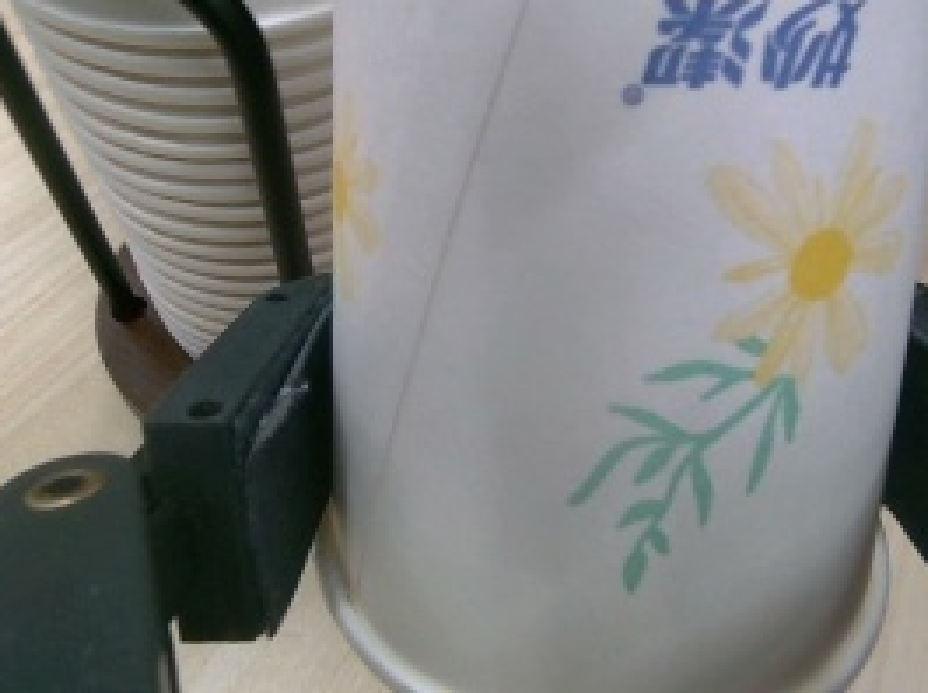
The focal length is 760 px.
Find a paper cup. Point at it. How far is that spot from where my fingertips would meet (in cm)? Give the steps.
Where the fingertips would meet: at (587, 323), depth ≈ 11.4 cm
Paper cup: at (642, 33), depth ≈ 4.6 cm
Ahead = object depth - fingertip depth = 4.6 - 11.4 = -6.8 cm
Right of the fingertips ≈ -0.2 cm
Down from the fingertips ≈ -2.2 cm
Distance = √(ahead² + right² + down²) = √((-6.8)² + (-0.2)² + (-2.2)²) = 7.1 cm
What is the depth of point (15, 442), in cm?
18.3
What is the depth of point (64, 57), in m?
0.12
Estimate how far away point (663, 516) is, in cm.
5.6
